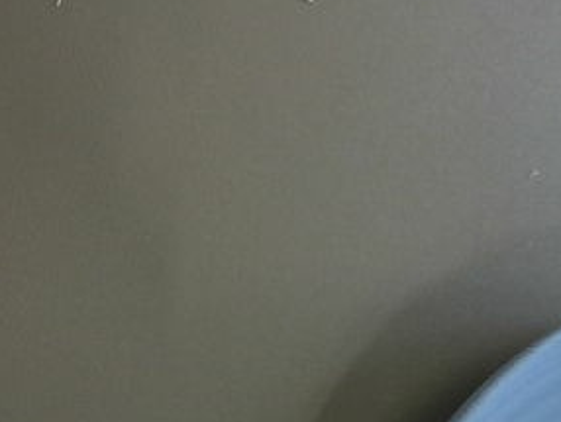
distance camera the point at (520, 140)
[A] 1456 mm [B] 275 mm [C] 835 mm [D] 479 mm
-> B
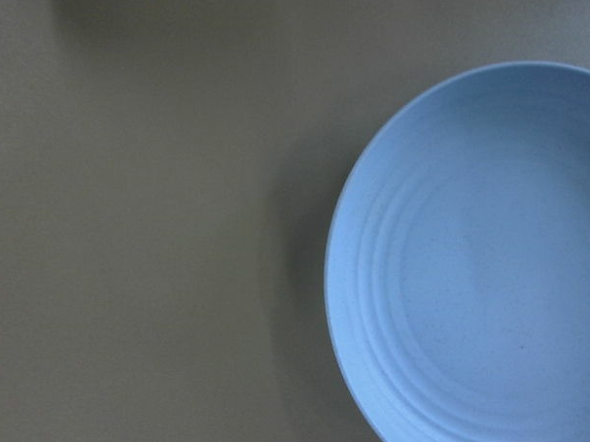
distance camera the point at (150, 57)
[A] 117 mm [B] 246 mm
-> B
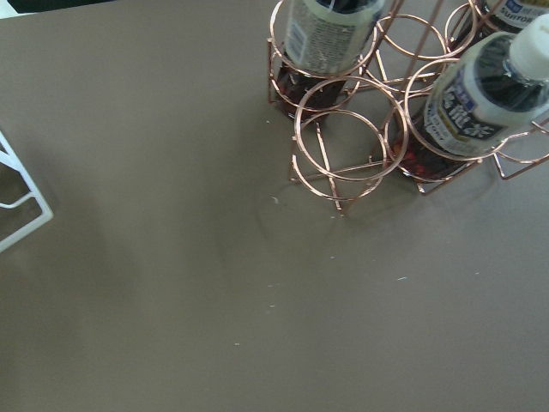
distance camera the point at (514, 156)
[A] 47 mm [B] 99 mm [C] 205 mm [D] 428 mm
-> D
